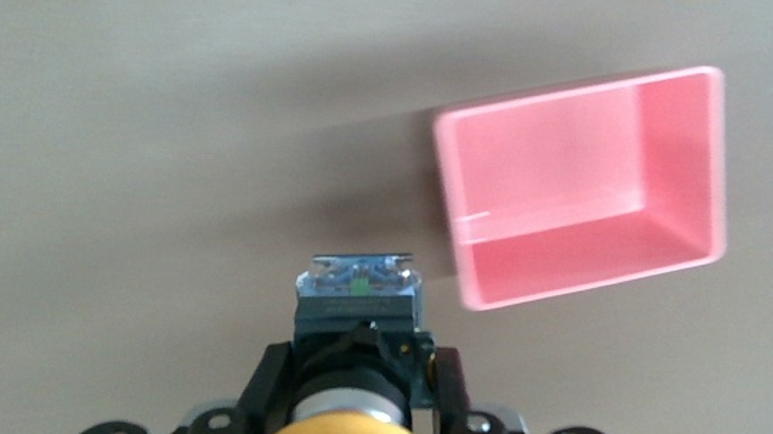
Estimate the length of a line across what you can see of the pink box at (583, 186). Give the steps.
Physical size ~ 15.3 cm
Endpoints: (448, 212), (722, 161)
Size in pixels = sqrt((722 - 448)**2 + (212 - 161)**2) = 279 px
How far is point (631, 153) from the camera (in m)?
0.363
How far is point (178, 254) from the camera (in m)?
0.350
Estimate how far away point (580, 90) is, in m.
0.283
